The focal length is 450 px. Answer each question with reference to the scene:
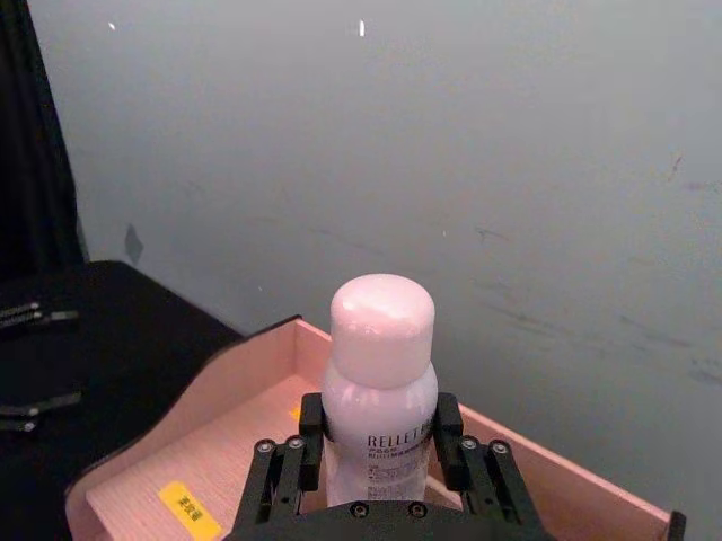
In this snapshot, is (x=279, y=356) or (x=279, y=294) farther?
(x=279, y=294)

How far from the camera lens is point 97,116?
2.304 feet

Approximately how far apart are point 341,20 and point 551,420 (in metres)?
0.366

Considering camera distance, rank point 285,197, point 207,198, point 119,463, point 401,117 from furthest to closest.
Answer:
point 207,198 > point 285,197 > point 401,117 > point 119,463

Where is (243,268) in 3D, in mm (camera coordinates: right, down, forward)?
(-145, -3, 562)

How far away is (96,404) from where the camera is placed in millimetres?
459

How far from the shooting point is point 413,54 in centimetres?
33.4

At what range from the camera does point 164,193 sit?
0.637m

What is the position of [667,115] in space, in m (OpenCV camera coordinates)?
(0.174, -0.088, 0.248)

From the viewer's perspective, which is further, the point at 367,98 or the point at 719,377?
the point at 367,98

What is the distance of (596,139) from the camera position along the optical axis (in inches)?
10.75

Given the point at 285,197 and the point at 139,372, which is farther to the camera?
the point at 139,372

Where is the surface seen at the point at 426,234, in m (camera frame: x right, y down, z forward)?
(0.058, -0.030, 0.373)

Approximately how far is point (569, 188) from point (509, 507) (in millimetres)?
231

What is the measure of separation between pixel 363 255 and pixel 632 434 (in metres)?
0.256

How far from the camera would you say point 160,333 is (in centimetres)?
59.1

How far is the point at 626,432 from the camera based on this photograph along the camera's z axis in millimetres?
312

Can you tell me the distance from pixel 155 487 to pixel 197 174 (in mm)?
399

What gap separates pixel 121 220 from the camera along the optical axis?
2.490 feet

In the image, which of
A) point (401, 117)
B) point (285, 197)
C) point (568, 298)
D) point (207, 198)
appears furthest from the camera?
point (207, 198)

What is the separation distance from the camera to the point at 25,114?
766 mm

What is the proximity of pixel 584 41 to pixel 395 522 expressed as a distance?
28.3 centimetres

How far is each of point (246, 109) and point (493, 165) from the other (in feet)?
0.925
